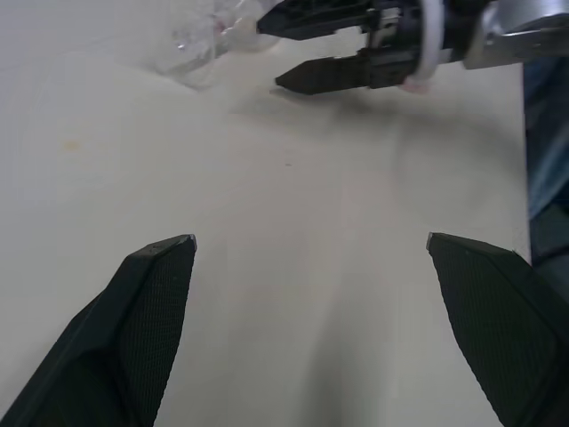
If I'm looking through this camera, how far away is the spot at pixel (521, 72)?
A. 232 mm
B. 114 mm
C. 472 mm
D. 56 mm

C.

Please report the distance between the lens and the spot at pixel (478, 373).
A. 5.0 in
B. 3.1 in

B.

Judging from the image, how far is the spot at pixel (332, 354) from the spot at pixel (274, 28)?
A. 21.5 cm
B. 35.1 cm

A.

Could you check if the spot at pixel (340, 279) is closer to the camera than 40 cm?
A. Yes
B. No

A.

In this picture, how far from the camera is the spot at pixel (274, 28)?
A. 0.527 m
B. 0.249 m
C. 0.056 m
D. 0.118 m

B.

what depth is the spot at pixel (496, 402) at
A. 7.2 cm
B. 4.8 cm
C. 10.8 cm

A.

